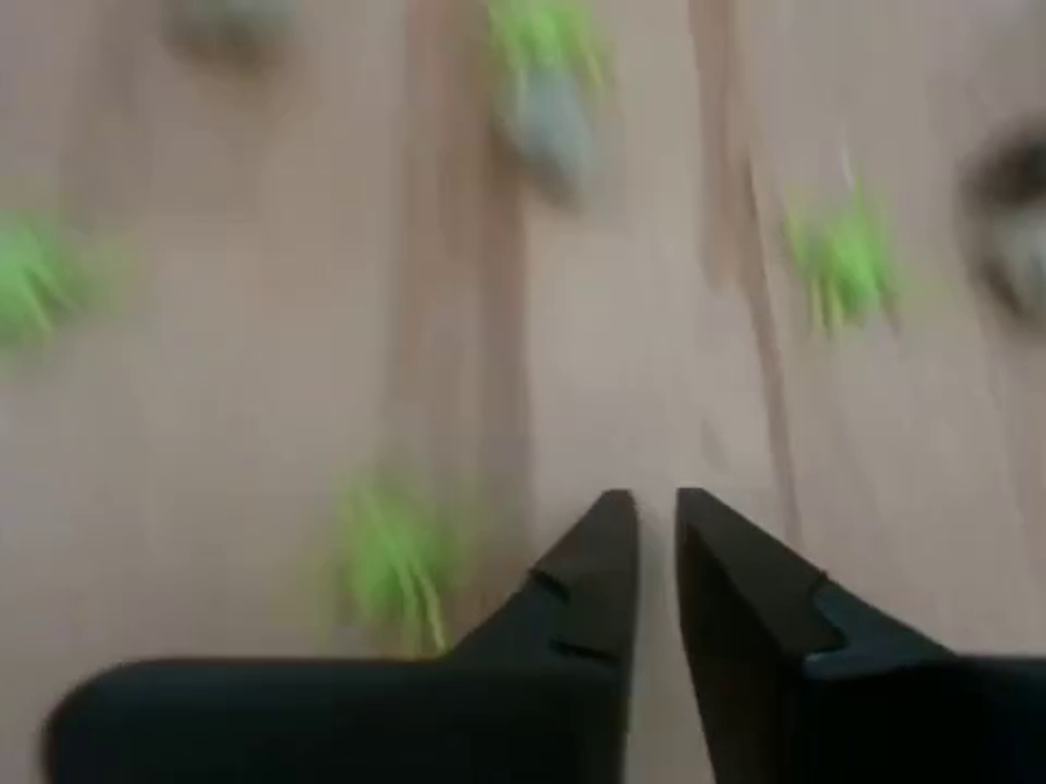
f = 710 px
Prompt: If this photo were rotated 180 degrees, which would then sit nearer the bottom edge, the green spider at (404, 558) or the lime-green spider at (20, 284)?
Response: the lime-green spider

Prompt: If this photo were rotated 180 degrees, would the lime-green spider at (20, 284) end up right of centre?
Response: yes

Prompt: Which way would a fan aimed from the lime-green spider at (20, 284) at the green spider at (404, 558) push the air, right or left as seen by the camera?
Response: right

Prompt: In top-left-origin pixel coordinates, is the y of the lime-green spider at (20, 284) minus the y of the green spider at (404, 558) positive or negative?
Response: negative

